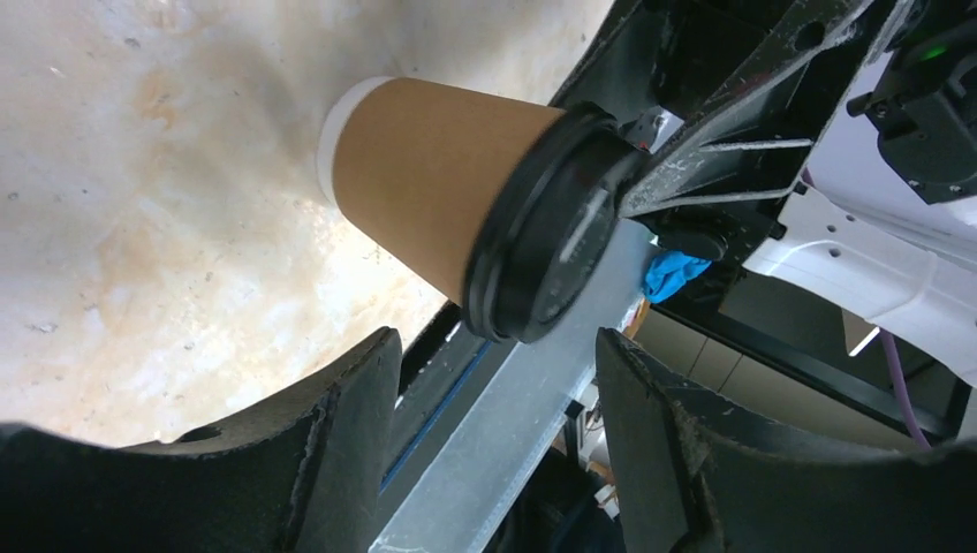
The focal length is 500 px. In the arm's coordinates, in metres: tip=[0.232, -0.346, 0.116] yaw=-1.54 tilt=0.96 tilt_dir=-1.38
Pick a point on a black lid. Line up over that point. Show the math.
Black lid: at (547, 227)
Spot straight below the gripper: (473, 328)
Gap right in the picture ≈ 0.018 m
Gap up in the picture ≈ 0.033 m
Picture right, in the arm's axes = (cos(yaw), sin(yaw)) = (cos(-1.54), sin(-1.54)) = (0.031, -1.000)
Picture up, in the arm's axes = (-sin(yaw), cos(yaw)) = (1.000, 0.031)
Move = gap right × picture right + gap up × picture up = 0.018 × (0.031, -1.000) + 0.033 × (1.000, 0.031) = (0.034, -0.017) m
Target = tip + move = (0.232, -0.346) + (0.034, -0.017) = (0.266, -0.363) m
Length of the move = √(0.034² + (-0.017)²) = 0.038 m
Already lined up (within 0.02 m)? 0.038 ≥ 0.02, so no
